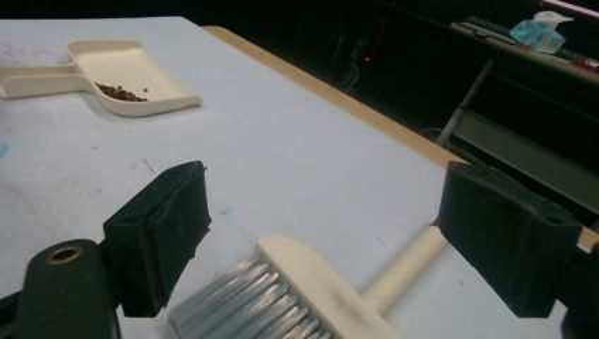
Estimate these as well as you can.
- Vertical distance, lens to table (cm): 19.7
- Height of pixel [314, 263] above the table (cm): 2.4
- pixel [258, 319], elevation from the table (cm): 1.6
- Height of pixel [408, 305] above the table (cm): 0.0
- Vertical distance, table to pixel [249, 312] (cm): 1.6
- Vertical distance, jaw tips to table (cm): 12.7
